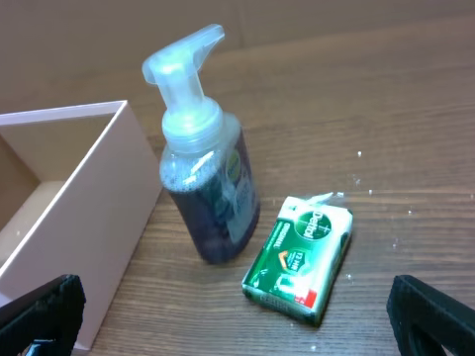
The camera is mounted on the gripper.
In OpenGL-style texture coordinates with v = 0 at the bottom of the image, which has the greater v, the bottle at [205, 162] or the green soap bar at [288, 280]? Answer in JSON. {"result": "the bottle"}
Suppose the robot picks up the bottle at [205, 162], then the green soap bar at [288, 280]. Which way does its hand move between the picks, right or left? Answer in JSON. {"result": "right"}
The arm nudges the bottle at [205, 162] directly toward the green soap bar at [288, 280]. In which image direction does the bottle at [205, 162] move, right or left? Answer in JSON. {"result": "right"}
